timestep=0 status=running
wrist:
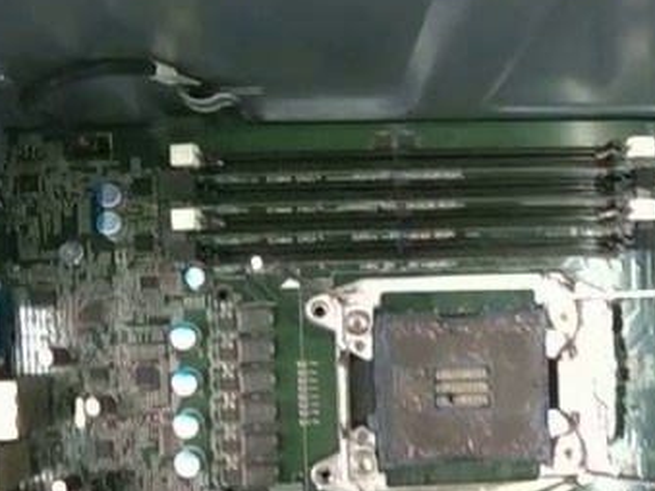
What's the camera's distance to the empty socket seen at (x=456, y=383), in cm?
25.4 cm
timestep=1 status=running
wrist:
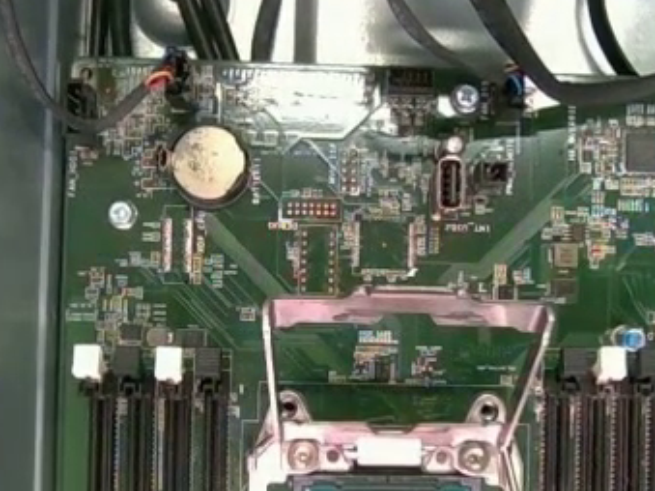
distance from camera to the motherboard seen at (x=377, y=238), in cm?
21.5 cm
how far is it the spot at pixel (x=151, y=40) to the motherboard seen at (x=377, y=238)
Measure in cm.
9.3 cm
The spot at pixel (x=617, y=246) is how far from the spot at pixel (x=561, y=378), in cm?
4.3 cm
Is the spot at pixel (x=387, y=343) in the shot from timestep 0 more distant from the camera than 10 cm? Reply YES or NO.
YES
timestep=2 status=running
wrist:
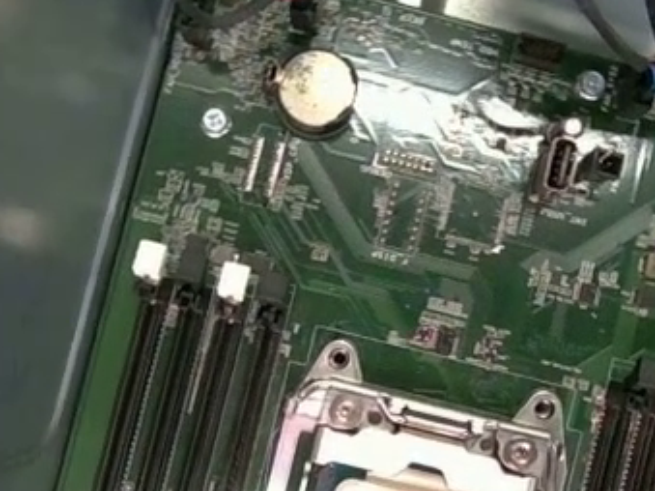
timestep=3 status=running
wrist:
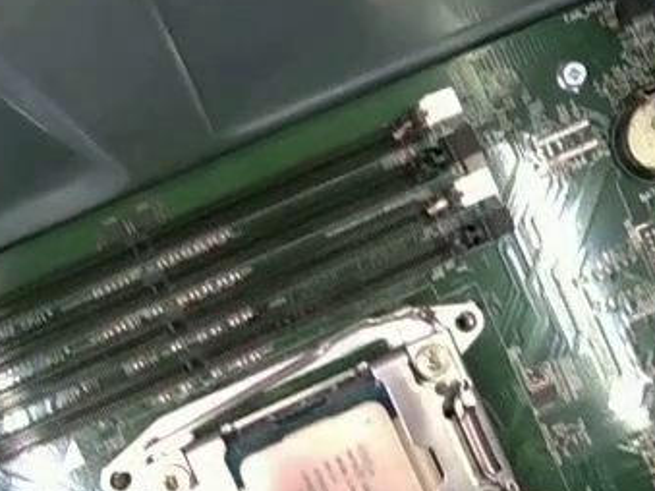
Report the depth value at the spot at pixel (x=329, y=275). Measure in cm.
19.1 cm
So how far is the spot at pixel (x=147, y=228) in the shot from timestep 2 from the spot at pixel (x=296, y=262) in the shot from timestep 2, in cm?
4.0 cm
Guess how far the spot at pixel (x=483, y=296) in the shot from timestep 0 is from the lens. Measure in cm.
25.8 cm
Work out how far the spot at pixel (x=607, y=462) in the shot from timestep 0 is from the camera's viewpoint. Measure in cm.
25.2 cm
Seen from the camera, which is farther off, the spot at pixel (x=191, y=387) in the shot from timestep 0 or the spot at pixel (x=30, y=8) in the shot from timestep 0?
the spot at pixel (x=191, y=387) in the shot from timestep 0
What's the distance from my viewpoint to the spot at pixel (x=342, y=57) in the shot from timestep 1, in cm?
23.5 cm
